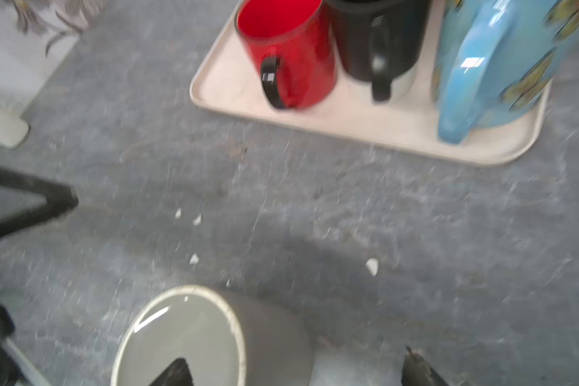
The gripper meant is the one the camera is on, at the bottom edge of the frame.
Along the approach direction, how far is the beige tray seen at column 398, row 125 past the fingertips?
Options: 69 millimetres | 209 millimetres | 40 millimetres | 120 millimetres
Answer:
209 millimetres
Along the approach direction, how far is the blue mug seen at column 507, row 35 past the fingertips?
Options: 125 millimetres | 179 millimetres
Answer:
125 millimetres
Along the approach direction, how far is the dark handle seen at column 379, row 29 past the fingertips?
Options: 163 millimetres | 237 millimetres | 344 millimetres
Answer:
163 millimetres
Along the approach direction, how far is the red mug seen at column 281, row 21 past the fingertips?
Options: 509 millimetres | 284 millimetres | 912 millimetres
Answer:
284 millimetres
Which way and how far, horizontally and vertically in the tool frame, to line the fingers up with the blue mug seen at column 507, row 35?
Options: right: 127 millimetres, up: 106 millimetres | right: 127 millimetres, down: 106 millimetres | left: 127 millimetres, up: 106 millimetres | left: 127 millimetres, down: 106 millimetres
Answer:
right: 127 millimetres, up: 106 millimetres
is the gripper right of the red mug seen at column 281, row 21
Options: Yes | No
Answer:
Yes
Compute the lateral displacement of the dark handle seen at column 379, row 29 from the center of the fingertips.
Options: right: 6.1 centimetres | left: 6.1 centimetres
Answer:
right: 6.1 centimetres
